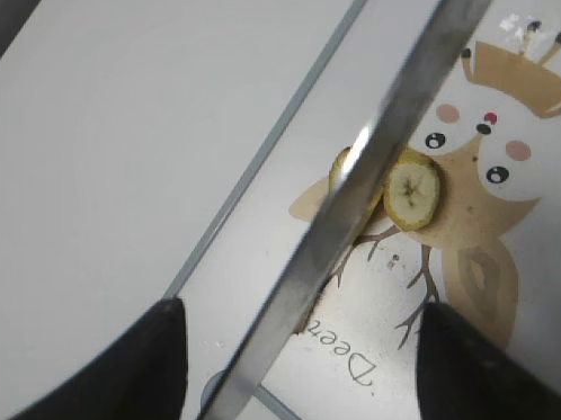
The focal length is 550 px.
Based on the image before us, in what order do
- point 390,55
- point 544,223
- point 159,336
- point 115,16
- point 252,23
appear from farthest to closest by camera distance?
point 115,16
point 252,23
point 390,55
point 544,223
point 159,336

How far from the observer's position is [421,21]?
12.93 inches

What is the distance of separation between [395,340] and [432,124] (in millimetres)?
125

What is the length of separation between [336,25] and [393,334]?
0.632 feet

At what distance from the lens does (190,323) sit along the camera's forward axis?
1.137ft

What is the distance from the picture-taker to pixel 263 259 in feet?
1.11

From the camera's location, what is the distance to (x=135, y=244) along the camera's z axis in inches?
14.57

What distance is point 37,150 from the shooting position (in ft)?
1.33

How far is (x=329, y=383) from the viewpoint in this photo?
315 millimetres

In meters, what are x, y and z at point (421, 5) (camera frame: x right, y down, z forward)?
(0.085, -0.123, 0.330)

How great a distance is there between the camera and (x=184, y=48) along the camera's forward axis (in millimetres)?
380

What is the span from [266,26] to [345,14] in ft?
0.17

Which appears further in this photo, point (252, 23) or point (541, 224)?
point (252, 23)

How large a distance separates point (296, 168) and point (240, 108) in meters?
0.06

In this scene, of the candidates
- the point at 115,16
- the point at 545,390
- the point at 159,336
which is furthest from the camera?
the point at 115,16

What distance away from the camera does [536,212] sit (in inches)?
11.61

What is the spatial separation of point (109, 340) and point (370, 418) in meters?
0.24

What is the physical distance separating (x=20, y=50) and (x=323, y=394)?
333mm

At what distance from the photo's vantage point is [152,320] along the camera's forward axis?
111mm

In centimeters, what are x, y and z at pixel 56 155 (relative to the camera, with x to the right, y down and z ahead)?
(-15.9, -3.9, 39.9)

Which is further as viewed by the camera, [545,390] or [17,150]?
[17,150]

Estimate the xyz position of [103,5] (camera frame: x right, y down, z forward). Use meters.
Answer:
(-0.129, -0.150, 0.406)
